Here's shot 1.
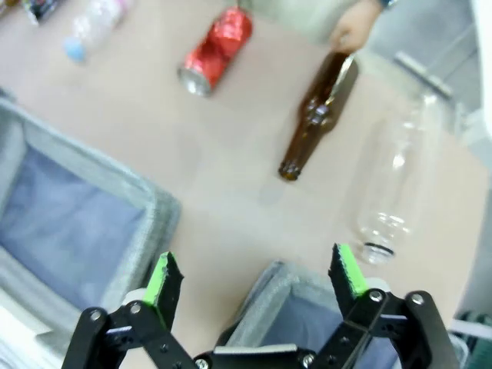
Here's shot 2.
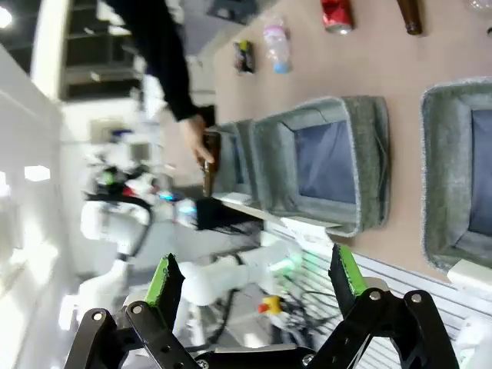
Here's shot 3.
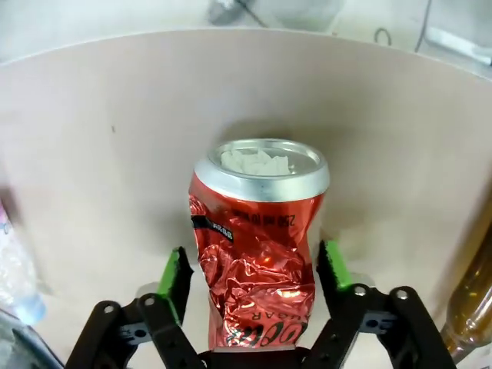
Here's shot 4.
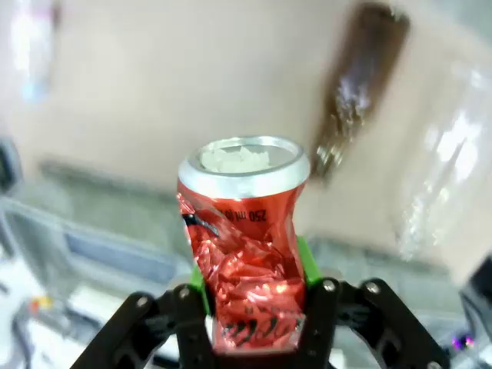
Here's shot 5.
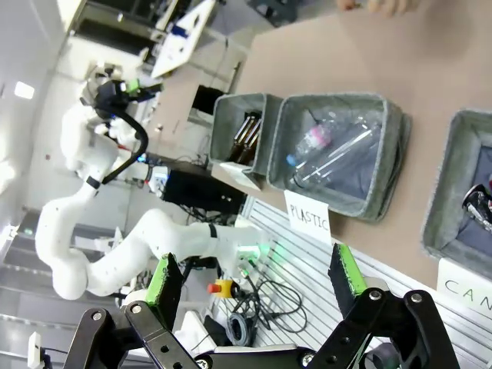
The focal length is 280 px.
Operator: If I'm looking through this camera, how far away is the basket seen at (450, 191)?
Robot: 368 millimetres
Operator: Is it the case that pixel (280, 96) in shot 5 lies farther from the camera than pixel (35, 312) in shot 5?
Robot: no
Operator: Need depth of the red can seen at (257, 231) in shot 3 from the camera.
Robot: 95 millimetres
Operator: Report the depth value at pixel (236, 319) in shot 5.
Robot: 954 millimetres
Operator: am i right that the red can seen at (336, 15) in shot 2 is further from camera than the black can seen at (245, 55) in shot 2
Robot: no
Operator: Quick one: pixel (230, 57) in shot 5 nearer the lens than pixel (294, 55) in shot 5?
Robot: no
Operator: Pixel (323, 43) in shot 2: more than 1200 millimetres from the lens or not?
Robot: no
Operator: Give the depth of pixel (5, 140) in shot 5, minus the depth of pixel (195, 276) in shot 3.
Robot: 2624 millimetres
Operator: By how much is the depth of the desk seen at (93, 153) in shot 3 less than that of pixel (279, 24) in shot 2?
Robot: 493 millimetres
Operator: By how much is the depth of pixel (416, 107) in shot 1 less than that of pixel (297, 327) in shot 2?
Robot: 517 millimetres
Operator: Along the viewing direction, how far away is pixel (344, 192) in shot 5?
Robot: 579 millimetres
